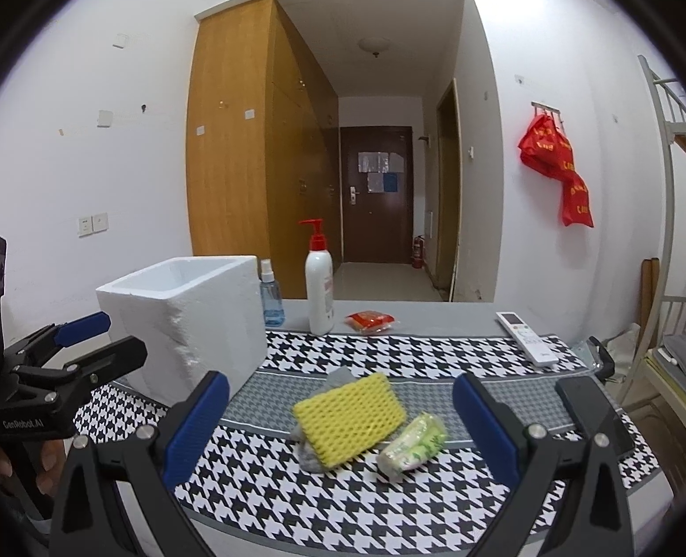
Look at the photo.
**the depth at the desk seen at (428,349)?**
16.3 in

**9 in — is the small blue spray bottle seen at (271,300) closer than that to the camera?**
No

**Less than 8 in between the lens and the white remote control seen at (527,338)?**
No

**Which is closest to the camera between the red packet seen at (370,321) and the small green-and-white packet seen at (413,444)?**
The small green-and-white packet

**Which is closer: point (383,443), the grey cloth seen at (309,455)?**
The grey cloth seen at (309,455)

